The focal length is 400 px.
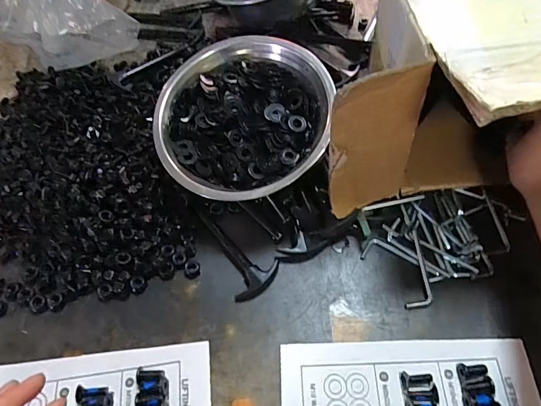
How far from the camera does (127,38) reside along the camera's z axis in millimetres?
592

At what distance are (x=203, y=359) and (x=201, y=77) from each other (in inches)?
11.47

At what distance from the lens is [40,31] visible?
18.83 inches

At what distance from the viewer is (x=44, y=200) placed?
16.62 inches

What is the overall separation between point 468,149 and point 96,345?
0.46m

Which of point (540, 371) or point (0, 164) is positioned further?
point (0, 164)

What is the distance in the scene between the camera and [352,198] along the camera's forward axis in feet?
1.33

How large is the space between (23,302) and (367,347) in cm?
34.4

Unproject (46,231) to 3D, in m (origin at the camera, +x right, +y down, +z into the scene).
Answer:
(-0.233, 0.030, 0.420)

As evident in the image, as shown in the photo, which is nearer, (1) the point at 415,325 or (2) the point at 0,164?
(1) the point at 415,325

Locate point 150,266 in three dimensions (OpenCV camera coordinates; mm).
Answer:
(-123, 65, 412)

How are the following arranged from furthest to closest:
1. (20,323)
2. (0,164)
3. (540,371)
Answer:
(0,164) > (20,323) > (540,371)

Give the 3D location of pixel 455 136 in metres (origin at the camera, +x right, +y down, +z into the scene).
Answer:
(0.222, -0.080, 0.471)

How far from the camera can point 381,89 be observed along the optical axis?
305 millimetres

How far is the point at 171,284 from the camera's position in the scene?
0.41 m

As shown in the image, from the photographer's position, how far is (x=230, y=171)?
1.382 ft

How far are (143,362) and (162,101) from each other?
10.30 inches

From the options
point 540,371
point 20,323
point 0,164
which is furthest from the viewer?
point 0,164

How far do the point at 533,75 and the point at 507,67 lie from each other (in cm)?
2.0

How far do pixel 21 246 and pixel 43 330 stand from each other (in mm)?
93

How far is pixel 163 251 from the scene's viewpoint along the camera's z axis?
0.42m

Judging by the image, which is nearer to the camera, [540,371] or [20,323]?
[540,371]

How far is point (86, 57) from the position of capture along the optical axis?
0.57 meters
